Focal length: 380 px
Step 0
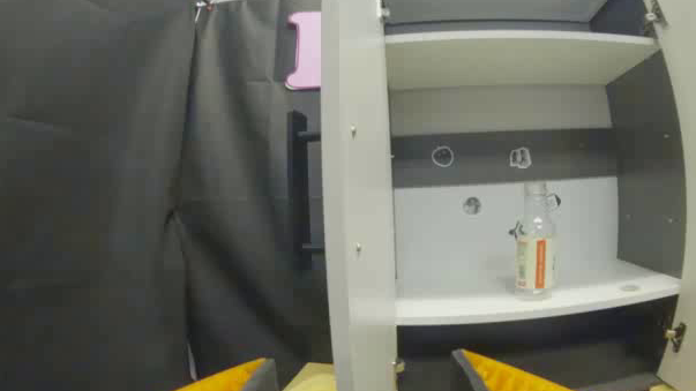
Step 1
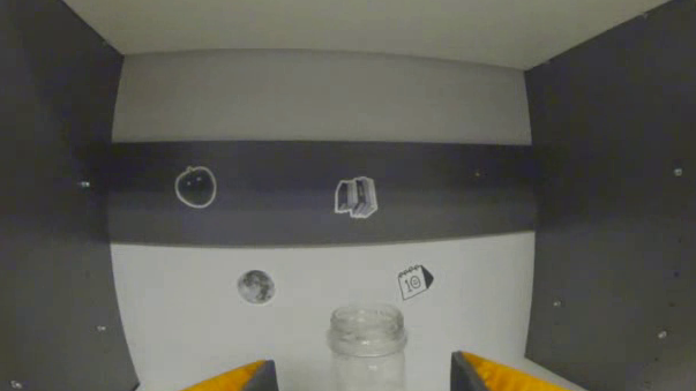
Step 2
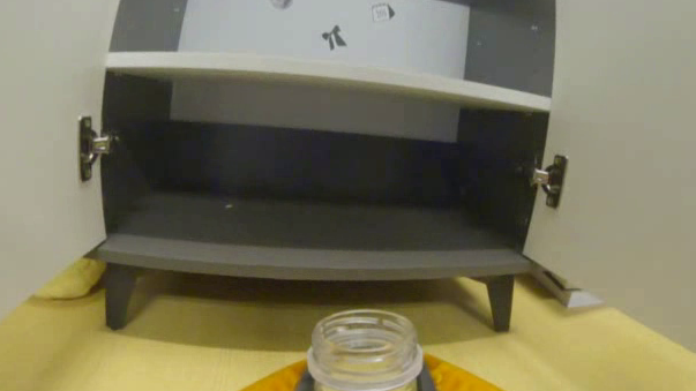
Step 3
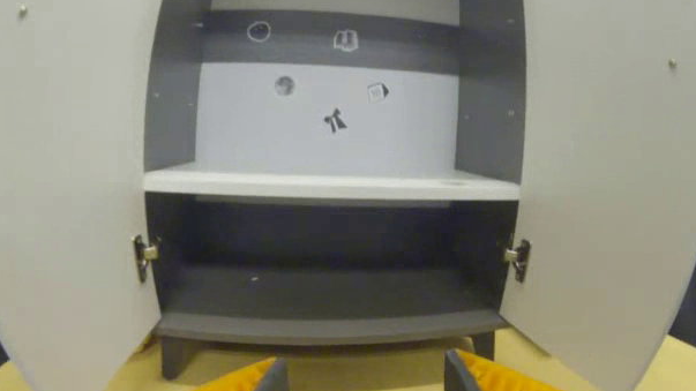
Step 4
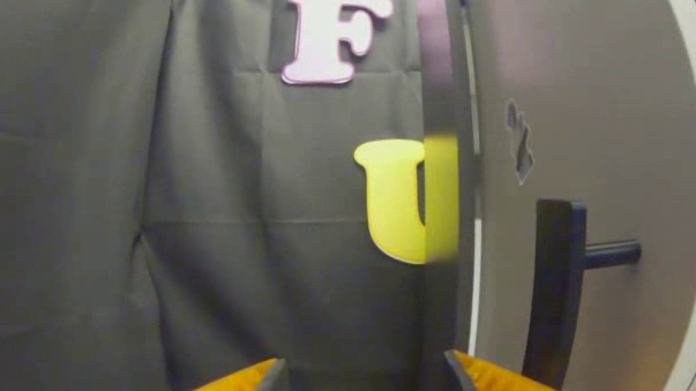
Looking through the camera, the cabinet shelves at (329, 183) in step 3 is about 40.8 centimeters away.
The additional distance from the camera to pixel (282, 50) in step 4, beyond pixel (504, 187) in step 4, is 60.1 centimeters.
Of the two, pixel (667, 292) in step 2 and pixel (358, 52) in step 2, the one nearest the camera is pixel (667, 292) in step 2.
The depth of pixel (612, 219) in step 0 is 68.1 centimeters.
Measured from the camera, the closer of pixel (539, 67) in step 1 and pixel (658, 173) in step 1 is pixel (658, 173) in step 1.
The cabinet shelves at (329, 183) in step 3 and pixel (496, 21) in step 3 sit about 41.8 centimeters from each other.
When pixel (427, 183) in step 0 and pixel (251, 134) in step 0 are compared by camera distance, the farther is pixel (251, 134) in step 0.
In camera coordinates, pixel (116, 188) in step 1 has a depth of 34.9 centimeters.
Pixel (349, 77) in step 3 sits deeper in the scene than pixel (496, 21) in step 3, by 16.9 centimeters.
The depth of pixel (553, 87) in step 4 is 17.4 centimeters.
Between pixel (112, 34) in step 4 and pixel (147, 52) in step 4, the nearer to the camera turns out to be pixel (112, 34) in step 4.
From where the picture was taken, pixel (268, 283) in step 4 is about 80.4 centimeters away.
